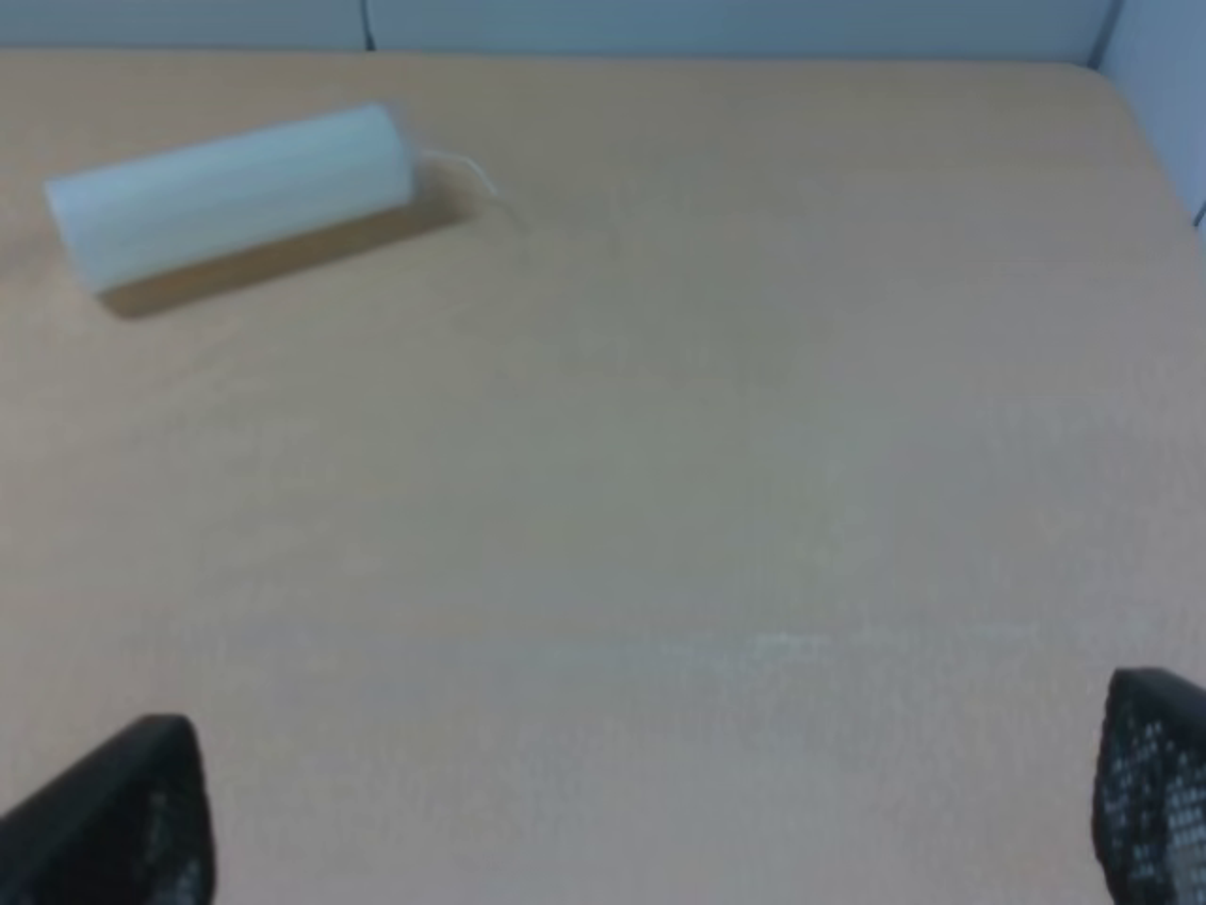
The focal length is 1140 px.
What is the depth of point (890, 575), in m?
0.428
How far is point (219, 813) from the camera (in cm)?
35.3
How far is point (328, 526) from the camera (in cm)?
42.7
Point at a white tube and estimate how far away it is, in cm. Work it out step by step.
Position in the image: (140, 217)
Edge pixels: (63, 239), (409, 152)
Apparent size = sqrt((409 - 63)**2 + (239 - 152)**2) = 357 px
Actual size ~ 14.5 cm
Depth = focal length * actual size / apparent size = 1140 * 14.5 / 357 = 46.3 cm
